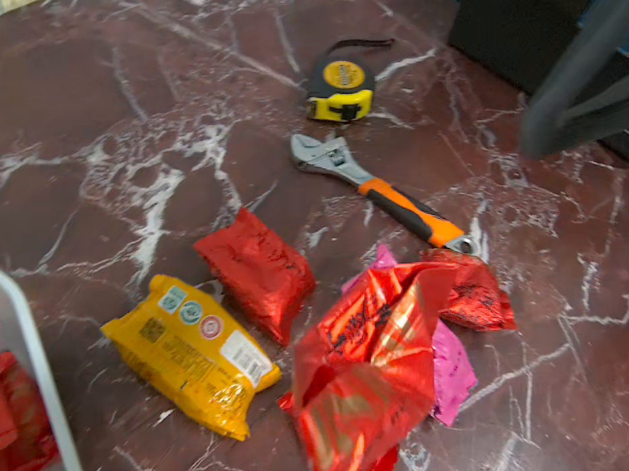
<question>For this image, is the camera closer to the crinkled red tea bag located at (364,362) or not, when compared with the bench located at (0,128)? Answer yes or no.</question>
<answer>Yes.</answer>
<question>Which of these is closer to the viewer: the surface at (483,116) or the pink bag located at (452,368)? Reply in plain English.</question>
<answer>From the camera's viewpoint, the closer of the surface at (483,116) and the pink bag located at (452,368) is the pink bag located at (452,368).</answer>
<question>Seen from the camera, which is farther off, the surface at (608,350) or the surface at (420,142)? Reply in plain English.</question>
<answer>Of the surface at (608,350) and the surface at (420,142), the one with the larger depth is the surface at (420,142).</answer>
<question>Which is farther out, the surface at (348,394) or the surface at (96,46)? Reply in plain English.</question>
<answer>From the camera's viewpoint, the farther of the surface at (348,394) and the surface at (96,46) is the surface at (96,46).</answer>
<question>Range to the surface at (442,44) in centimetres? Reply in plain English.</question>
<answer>In camera coordinates, the surface at (442,44) has a depth of 59.5 cm.</answer>
